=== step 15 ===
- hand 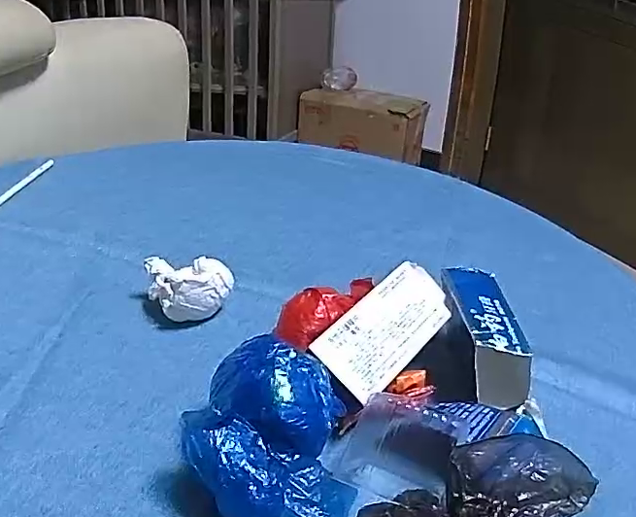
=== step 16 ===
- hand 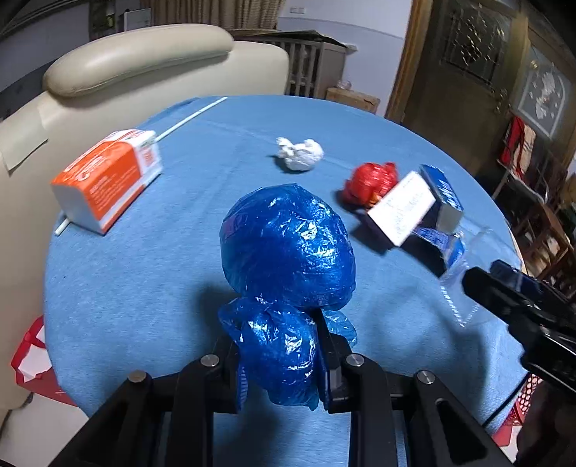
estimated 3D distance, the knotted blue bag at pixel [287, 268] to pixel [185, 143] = 385 mm
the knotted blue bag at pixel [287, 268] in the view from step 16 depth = 90 mm
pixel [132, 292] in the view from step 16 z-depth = 178 mm
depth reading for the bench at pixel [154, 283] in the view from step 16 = 188 mm
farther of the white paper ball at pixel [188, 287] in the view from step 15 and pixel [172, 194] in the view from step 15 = pixel [172, 194] in the view from step 15
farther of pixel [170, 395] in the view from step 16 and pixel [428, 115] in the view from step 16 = pixel [428, 115] in the view from step 16
